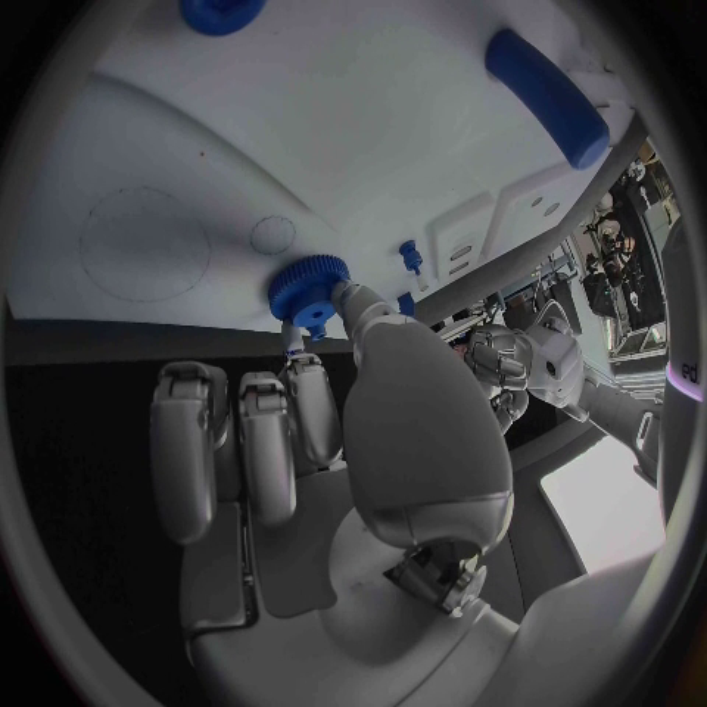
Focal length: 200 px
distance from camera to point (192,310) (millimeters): 102
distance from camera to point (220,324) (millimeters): 133
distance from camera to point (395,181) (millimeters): 75
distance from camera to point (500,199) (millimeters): 108
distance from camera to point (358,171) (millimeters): 64
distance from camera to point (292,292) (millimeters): 122
